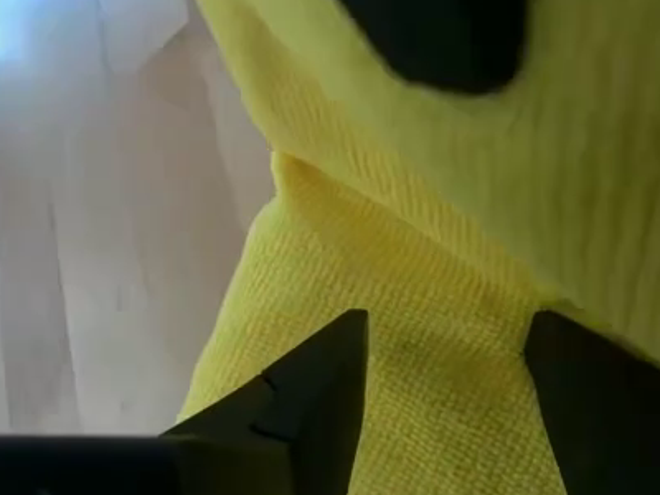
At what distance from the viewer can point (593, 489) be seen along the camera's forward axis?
0.249ft

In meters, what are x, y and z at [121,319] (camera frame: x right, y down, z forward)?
(-0.068, 0.024, 0.187)

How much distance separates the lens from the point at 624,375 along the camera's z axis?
70 mm

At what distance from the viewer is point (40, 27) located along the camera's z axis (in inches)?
9.48

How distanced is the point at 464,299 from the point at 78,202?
155mm

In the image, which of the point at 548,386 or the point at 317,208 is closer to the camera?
the point at 548,386

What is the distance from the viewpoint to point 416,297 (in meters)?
0.122

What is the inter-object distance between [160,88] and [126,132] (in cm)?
2.1

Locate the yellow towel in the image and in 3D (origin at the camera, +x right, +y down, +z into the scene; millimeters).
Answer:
(441, 418), at (24, 37, 113)

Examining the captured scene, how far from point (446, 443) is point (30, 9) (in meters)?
0.252

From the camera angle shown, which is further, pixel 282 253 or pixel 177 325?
pixel 177 325

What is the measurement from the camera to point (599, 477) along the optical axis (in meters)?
0.074

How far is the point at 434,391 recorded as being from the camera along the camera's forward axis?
0.115 metres

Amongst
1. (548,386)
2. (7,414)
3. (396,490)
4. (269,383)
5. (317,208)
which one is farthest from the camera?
(7,414)

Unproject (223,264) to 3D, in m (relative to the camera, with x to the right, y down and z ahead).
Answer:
(-0.030, 0.005, 0.161)

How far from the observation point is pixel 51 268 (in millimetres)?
215

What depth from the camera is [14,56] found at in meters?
0.251

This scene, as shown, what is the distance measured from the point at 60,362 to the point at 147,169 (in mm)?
78
